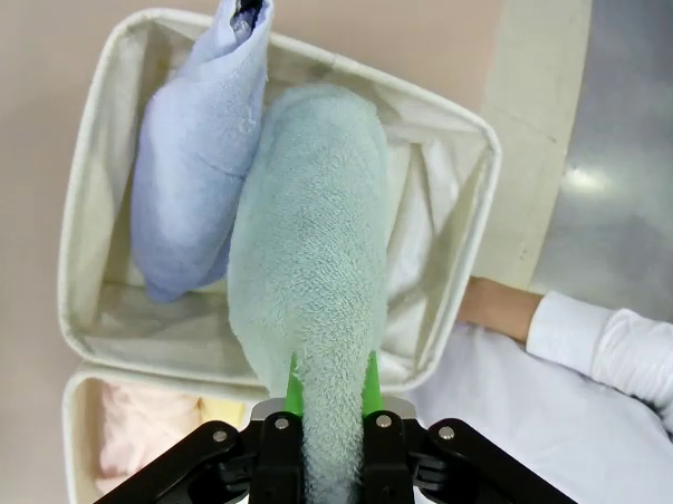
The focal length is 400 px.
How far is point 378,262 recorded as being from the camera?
154mm

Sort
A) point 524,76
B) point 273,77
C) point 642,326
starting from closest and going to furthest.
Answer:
point 273,77 < point 642,326 < point 524,76

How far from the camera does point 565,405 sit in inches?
12.10

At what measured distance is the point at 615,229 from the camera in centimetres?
172.4

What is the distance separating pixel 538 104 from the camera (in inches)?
55.76

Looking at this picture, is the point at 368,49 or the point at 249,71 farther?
the point at 368,49

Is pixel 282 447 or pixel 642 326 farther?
pixel 642 326

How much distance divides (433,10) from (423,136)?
16.3 cm

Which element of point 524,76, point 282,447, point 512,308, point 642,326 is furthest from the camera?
point 524,76

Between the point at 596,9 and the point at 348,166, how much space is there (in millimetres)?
2090

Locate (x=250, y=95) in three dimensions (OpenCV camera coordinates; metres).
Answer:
(-0.043, -0.078, 0.189)

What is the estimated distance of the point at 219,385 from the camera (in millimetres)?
251

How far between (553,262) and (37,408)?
1842 mm

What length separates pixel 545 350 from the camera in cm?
36.0

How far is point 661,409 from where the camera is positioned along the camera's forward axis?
26.7cm

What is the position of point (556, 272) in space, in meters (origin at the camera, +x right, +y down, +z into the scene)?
(0.999, 0.091, 1.653)

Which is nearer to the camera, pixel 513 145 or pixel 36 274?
pixel 36 274

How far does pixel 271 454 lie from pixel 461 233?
0.847ft

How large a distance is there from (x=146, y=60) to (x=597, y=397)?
458 mm

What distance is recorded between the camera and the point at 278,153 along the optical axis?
19.6 centimetres

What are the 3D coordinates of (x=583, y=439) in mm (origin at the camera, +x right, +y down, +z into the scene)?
(209, 159, 272)

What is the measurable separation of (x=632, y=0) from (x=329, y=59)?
242.0 centimetres

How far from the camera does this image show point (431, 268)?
0.347 m
